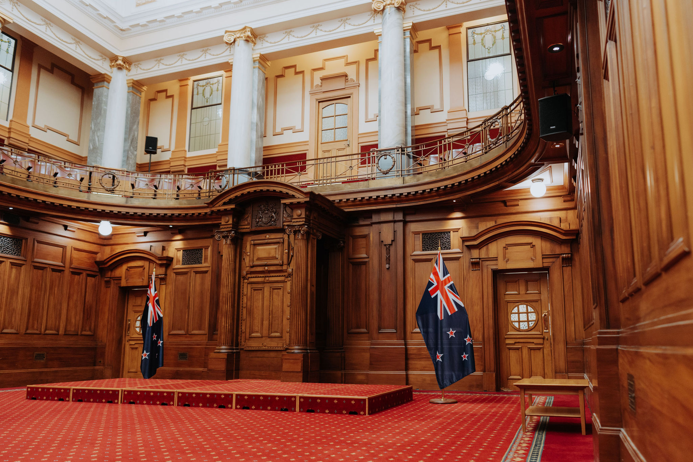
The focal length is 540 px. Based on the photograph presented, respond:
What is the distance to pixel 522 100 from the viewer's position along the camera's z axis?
6.39 m

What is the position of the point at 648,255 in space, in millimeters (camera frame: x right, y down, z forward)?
(1152, 93, 2076)

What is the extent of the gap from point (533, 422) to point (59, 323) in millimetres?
10102

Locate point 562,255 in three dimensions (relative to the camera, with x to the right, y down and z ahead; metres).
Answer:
(3.62, 0.41, 9.10)

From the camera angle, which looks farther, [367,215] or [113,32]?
[113,32]

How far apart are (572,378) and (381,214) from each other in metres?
4.39

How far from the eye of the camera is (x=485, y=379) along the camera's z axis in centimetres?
930

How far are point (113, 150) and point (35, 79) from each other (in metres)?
2.81

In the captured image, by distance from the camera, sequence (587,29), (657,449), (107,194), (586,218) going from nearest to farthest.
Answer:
1. (657,449)
2. (587,29)
3. (586,218)
4. (107,194)

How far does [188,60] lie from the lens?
14625 mm

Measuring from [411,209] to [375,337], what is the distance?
2507 mm

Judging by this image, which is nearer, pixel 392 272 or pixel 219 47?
pixel 392 272

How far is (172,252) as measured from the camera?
40.3 ft

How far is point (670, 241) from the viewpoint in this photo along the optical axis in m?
1.65

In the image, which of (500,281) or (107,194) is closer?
(500,281)

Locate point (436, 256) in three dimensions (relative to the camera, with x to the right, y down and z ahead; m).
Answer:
(1.66, 0.46, 10.02)

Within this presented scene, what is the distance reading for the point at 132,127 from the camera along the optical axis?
14695mm

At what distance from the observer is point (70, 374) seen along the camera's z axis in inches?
464

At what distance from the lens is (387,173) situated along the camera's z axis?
424 inches

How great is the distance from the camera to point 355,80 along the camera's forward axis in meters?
13.9

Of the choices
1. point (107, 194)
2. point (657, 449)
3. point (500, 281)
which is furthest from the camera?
point (107, 194)

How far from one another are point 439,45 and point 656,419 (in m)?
12.6

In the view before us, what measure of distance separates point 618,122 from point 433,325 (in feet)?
19.1
